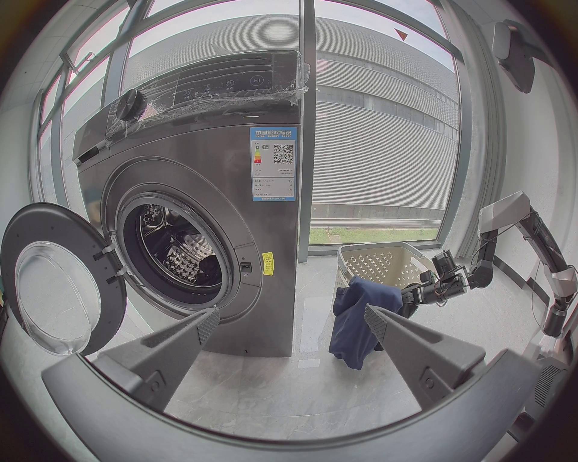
Seen from the camera, which is farther off, point (160, 198) or point (256, 111)? point (160, 198)
Is distance camera to point (247, 328) smaller than 80 centimetres? Yes or no? yes
What distance separates point (328, 331) from the camera? Use cm. Say it as you would aloud. sixty centimetres
Find the distance between point (382, 129) and the camera. Use cm. Say it as you would aloud. eighty-three centimetres
What distance separates point (399, 153) from point (328, 331)? Use cm. Say it as you would aloud. one hundred twenty-two centimetres
